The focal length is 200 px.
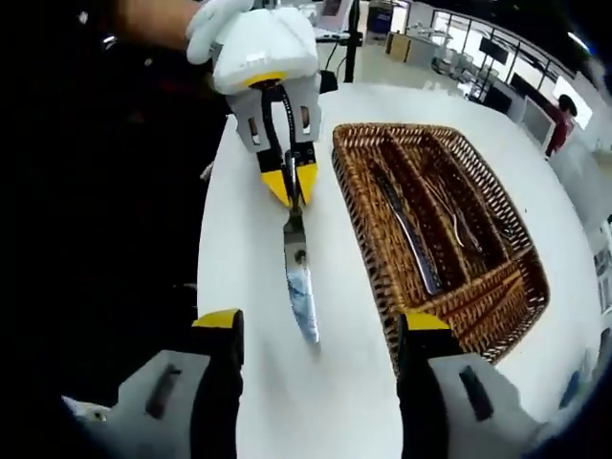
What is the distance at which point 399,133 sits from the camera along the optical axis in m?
0.29

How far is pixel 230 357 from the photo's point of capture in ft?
0.22

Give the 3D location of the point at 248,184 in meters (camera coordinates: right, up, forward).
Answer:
(-0.100, 0.058, 0.280)

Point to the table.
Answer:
(343, 402)

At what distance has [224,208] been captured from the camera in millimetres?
259

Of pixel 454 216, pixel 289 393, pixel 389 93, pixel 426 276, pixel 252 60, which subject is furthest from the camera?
pixel 389 93

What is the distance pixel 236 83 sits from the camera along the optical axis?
0.09 m

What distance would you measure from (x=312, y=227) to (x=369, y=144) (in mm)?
170

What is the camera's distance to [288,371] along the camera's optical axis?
158mm

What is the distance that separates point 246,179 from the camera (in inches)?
11.22

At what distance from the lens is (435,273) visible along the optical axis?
198mm

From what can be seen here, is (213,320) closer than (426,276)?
Yes

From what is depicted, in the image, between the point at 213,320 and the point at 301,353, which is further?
the point at 301,353

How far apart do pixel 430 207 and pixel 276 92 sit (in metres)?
0.20

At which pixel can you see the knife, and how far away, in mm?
(300, 288), 148 mm

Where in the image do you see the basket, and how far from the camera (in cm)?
[383,248], 17.0 cm

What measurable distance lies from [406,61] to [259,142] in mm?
5183

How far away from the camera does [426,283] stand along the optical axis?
0.19 m

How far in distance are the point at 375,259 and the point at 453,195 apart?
7.25 inches

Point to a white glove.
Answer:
(215, 24)

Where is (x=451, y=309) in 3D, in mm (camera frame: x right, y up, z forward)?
(153, -97, 175)
